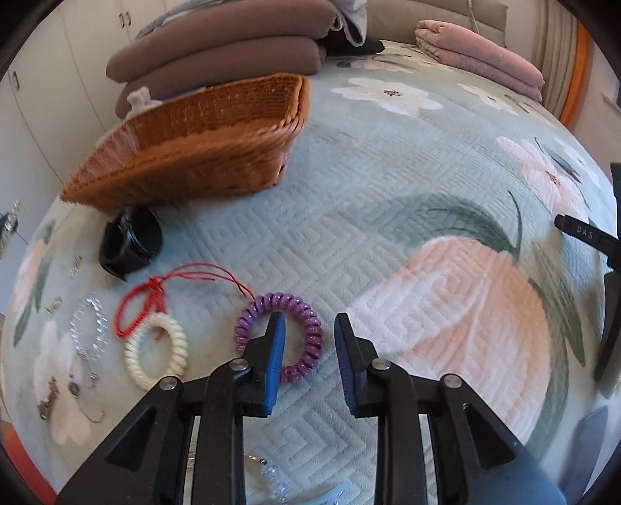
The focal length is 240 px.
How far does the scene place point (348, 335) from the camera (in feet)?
0.32

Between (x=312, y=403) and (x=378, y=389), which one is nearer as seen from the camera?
(x=378, y=389)

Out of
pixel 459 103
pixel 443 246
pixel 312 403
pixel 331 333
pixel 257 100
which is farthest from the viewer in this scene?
pixel 459 103

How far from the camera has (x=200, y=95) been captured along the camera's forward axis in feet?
0.78

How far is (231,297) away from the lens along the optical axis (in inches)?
5.83

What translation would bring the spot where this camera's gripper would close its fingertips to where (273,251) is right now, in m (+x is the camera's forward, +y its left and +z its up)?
(0.036, 0.026, 0.041)

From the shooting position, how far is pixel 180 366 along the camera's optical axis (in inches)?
4.71

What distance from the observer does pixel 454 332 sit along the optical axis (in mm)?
123

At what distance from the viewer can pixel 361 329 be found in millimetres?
131

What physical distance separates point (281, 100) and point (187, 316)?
0.26 meters

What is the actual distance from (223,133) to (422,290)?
0.889ft

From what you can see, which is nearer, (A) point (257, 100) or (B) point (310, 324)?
(B) point (310, 324)

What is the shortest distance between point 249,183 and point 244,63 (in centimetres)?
44.2

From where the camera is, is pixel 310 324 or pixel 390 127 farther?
pixel 390 127

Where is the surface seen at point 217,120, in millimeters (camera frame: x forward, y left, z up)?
(257, 120, 179)

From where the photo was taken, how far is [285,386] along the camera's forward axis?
0.12m

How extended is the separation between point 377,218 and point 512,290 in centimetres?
12.5

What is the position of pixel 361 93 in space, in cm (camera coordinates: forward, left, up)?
(32.7, -8.8, 27.8)

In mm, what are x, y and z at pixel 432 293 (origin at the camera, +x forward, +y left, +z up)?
(138, -79, -23)

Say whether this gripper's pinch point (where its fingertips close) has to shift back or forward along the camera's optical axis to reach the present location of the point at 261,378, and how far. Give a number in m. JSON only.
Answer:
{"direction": "back", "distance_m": 0.056}

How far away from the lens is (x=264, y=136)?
13.1cm

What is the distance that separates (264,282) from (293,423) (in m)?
0.09

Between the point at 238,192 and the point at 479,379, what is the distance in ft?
0.74

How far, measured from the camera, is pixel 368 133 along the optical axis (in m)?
0.24

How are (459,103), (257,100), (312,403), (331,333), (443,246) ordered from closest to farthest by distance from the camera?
(312,403) → (331,333) → (443,246) → (257,100) → (459,103)

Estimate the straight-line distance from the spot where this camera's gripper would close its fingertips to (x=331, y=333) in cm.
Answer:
1.3

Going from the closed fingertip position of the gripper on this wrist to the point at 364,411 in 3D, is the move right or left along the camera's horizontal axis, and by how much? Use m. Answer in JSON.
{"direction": "right", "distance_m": 0.017}
